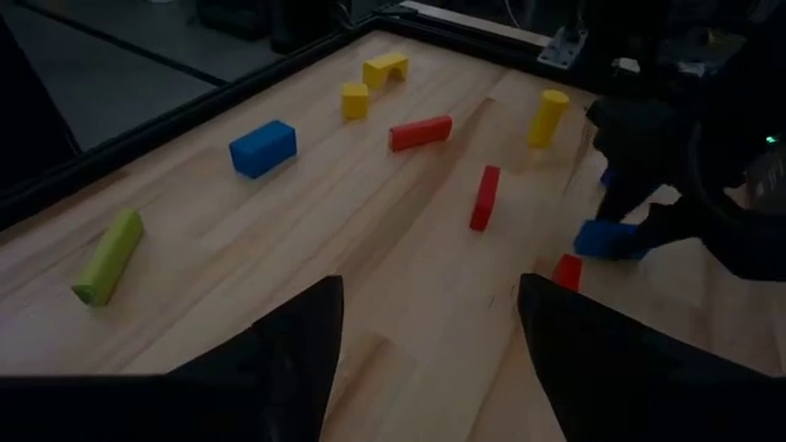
real length of the green block located at (93, 287)? Reply in plain English.

End to end, the green block located at (93, 287) spans about 7.8 cm.

Need the closer of the small red block located at (489, 182) and the green block located at (93, 287) to the camera. Reply in plain English.

The small red block located at (489, 182) and the green block located at (93, 287) differ in depth, and the closer of them is the green block.

